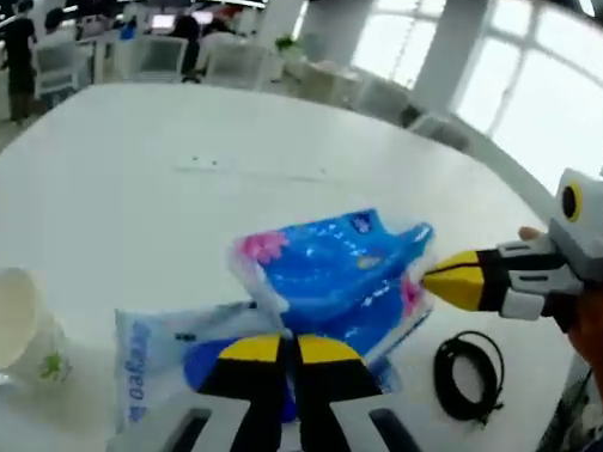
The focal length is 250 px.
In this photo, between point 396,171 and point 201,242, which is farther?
point 396,171

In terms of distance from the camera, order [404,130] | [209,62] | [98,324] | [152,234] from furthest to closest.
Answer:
[209,62] > [404,130] > [152,234] > [98,324]

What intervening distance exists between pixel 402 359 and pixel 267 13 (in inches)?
240.00

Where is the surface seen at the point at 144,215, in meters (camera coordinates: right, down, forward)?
(-0.182, -0.012, 0.254)

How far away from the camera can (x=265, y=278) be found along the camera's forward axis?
5.08 inches

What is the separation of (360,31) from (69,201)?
4.791m

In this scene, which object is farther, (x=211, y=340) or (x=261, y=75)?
(x=261, y=75)

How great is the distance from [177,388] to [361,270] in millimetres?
150

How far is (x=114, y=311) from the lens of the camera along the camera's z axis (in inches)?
6.48

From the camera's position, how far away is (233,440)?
4.5 centimetres

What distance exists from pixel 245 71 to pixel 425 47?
233.2 centimetres

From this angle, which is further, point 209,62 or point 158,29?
point 158,29

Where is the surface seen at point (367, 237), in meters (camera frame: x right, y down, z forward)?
(0.047, 0.008, 0.176)

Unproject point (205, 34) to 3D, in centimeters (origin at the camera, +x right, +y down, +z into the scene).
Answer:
(-76.9, -159.8, 154.7)

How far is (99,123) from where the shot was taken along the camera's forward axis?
0.388m

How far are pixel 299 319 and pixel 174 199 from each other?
25.1cm

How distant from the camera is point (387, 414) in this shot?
0.180ft

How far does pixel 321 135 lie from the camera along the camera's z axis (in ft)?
2.050

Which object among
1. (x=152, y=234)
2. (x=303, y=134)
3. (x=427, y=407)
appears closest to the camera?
(x=427, y=407)

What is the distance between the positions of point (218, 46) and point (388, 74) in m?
2.524

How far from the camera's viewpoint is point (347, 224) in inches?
7.18

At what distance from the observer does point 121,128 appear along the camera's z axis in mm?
393

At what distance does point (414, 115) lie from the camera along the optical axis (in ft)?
6.808
